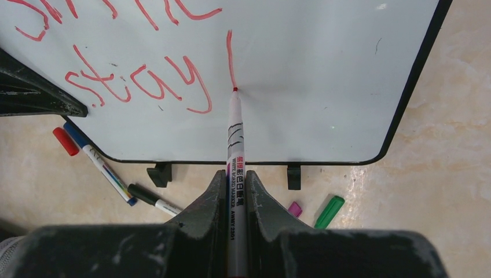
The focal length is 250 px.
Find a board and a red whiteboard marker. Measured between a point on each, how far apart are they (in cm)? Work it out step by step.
Board: pixel (323, 87), depth ≈ 16.8 cm
Red whiteboard marker: pixel (235, 145), depth ≈ 14.0 cm
Offset in the image plane ≈ 7.0 cm
Depth offset = 16.8 - 14.0 = 2.8 cm
Total distance = √(offset in the image plane² + depth offset²) = √(7.0² + 2.8²) = 7.5 cm
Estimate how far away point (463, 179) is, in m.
0.24
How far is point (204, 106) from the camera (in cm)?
20.1
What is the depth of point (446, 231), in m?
0.24
